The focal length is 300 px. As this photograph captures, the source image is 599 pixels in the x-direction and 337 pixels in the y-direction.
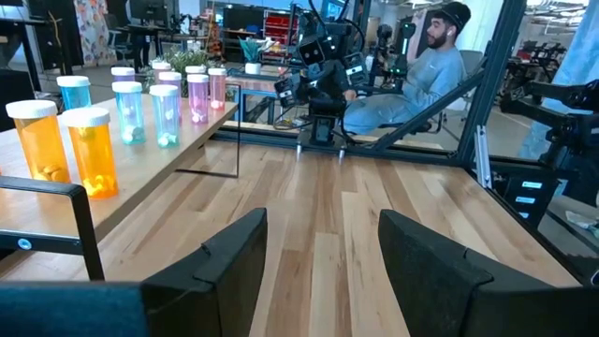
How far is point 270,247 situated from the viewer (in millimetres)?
420

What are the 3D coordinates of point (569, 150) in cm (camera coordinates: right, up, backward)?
(65.6, 5.1, -73.2)

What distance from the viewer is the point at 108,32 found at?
13.526ft

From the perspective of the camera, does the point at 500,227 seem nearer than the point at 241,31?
Yes

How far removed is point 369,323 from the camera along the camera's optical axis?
1.058 ft

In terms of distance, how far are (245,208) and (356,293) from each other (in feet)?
0.754

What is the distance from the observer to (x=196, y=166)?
635 mm

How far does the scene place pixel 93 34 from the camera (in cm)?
410.0

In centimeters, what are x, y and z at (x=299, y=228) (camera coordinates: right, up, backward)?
(-0.4, -8.8, -46.5)

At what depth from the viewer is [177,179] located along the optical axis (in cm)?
57.5

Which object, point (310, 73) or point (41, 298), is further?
point (310, 73)

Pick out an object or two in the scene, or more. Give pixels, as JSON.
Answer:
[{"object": "seated person", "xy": [411, 80]}]

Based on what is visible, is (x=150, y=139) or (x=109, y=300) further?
(x=150, y=139)

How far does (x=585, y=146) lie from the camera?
0.712m

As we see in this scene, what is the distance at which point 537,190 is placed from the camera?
2.505 feet

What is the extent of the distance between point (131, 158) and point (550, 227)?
9.085 ft

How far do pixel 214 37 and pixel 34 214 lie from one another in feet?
13.222

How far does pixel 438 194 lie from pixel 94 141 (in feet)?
1.957
